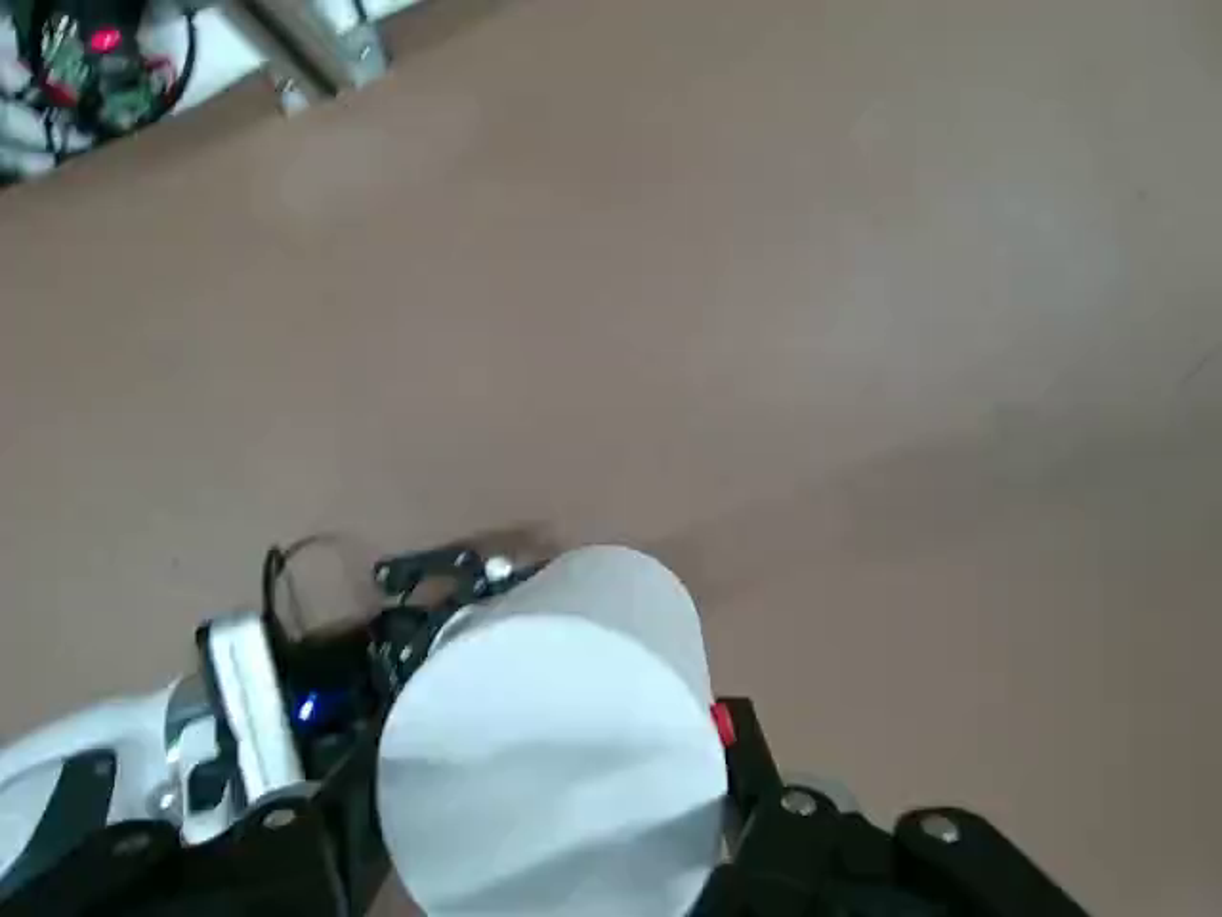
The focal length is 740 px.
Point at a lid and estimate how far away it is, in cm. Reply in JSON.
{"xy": [552, 736], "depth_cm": 11.7}
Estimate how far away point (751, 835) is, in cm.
9.8
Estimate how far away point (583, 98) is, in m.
0.495
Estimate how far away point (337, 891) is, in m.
0.087
